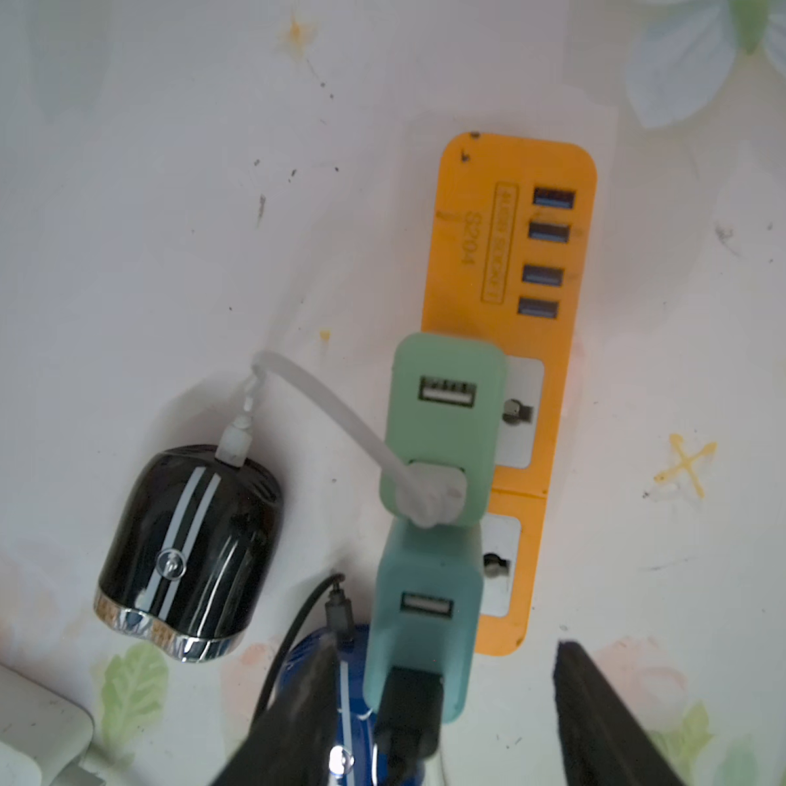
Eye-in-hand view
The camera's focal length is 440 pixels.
<question>If you index the photo as a matrix with rows counted from the top, does the orange power strip sit in an earlier row than the teal adapter @ (428, 585)?</question>
<answer>Yes.</answer>
<question>Were the teal adapter @ (428, 585) and the black shaver swapped, would the camera then see the black shaver to the right or left of the teal adapter @ (428, 585)?</question>
<answer>Right.</answer>
<question>The arm must reach the black shaver, starting from the teal adapter @ (428, 585); which direction across the image is that, right or left?</question>
<answer>Left.</answer>
<question>With focus locked on the teal adapter @ (428, 585), does the black shaver sit behind the focus or in front of the focus?</question>
<answer>Behind the focus.</answer>
<question>If this scene were split into depth-ordered layers for compositing, would the layer for the teal adapter @ (428, 585) sit above the layer for the black shaver?</question>
<answer>Yes.</answer>
